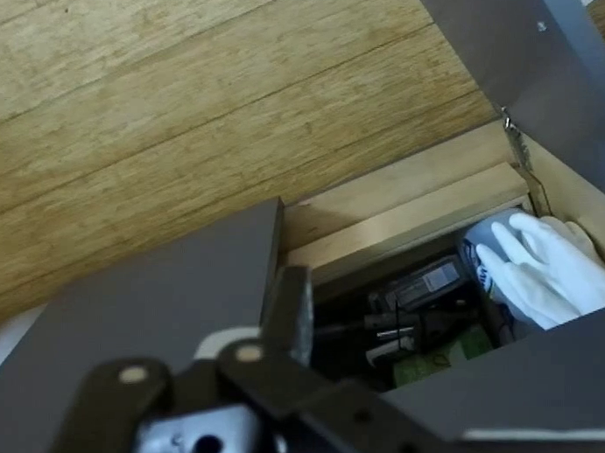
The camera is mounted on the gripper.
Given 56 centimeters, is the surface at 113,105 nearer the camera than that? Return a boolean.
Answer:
false
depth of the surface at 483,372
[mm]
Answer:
The surface at 483,372 has a depth from the camera of 453 millimeters.
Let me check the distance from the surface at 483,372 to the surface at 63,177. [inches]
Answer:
Measured point to point, the surface at 483,372 and the surface at 63,177 are 38.2 inches apart.
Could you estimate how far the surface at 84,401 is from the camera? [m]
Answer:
Looking through the camera, the surface at 84,401 is about 0.104 meters away.
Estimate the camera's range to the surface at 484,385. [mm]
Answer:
Measured from the camera, the surface at 484,385 is 440 millimeters away.
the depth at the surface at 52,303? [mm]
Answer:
The surface at 52,303 is at a depth of 1158 millimeters.
